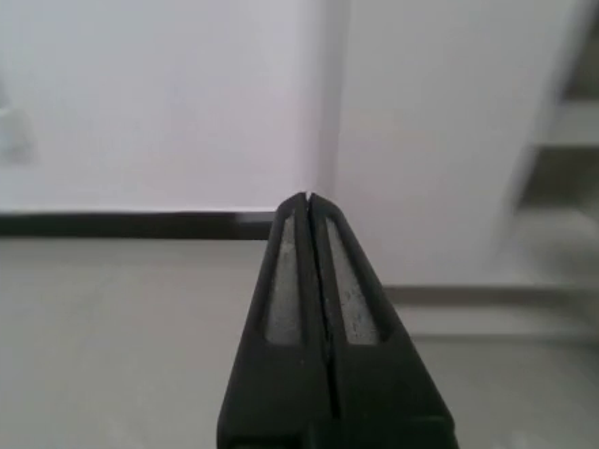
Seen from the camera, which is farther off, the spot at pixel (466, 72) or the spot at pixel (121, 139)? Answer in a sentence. In terms of distance to the camera, between the spot at pixel (466, 72) and the spot at pixel (121, 139) the larger belongs to the spot at pixel (121, 139).
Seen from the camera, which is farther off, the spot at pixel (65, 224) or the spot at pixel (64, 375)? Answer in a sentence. In terms of distance to the camera, between the spot at pixel (65, 224) and the spot at pixel (64, 375) the larger belongs to the spot at pixel (65, 224).
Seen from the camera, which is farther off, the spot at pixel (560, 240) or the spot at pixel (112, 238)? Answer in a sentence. In terms of distance to the camera, between the spot at pixel (560, 240) and the spot at pixel (112, 238) the larger belongs to the spot at pixel (112, 238).
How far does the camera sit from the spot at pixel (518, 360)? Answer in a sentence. The camera's distance to the spot at pixel (518, 360) comes out to 69.4 centimeters.
